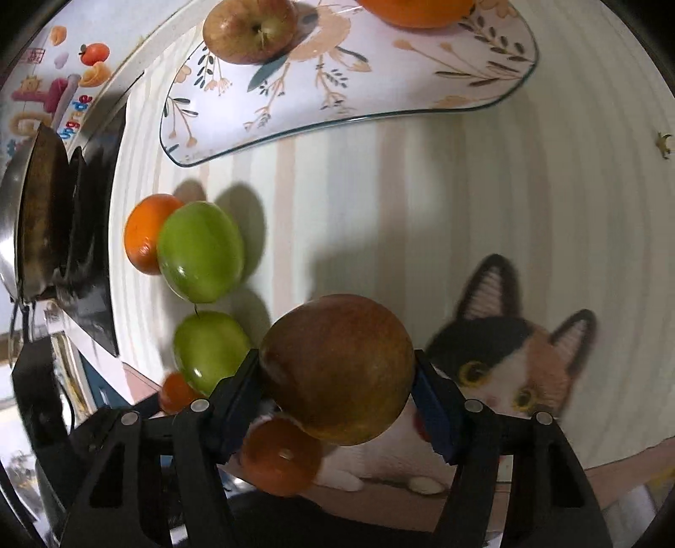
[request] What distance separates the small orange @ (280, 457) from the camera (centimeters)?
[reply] 12.5
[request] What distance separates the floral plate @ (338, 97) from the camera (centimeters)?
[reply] 12.0
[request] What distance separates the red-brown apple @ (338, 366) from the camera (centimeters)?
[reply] 8.3
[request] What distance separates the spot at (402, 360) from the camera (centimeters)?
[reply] 9.1
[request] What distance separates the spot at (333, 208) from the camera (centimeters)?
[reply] 14.0
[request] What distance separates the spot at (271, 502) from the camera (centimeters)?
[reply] 18.8
